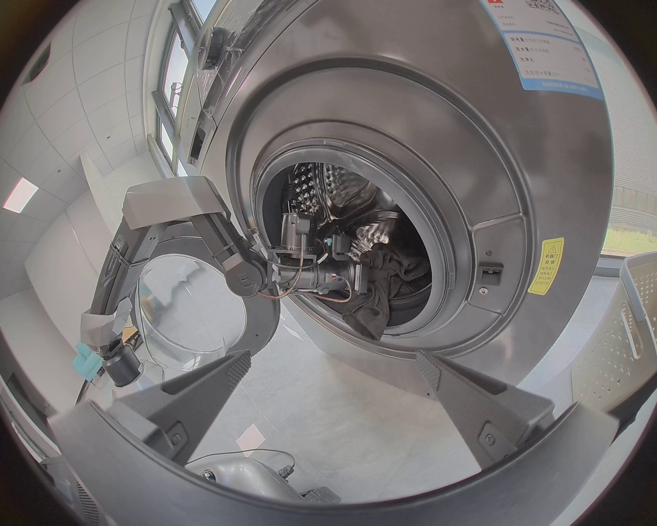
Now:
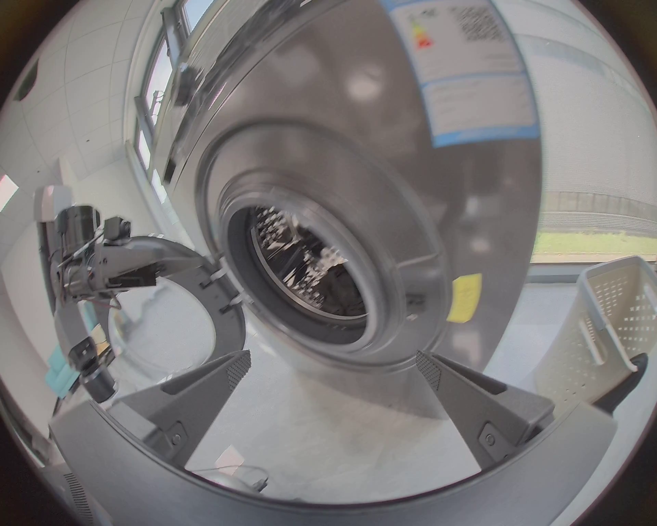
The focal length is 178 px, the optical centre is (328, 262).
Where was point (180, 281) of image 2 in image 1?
[211, 261]
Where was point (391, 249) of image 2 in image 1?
[470, 207]
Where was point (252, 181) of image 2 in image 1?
[294, 138]
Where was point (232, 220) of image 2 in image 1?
[269, 187]
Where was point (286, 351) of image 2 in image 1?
[320, 334]
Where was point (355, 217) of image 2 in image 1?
[428, 168]
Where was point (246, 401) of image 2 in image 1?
[275, 384]
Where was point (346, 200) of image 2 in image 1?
[419, 146]
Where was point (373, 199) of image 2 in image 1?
[454, 143]
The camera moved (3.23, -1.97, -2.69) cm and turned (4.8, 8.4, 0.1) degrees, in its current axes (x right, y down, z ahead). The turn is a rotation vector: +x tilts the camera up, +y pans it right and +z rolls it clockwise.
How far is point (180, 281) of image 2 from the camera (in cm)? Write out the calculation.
In image 1: (211, 261)
Lens distortion: too large to triangulate
Estimated depth ≈ 32.4 cm
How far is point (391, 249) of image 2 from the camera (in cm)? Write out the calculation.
In image 1: (470, 207)
Lens distortion: too large to triangulate
Estimated depth ≈ 15.1 cm
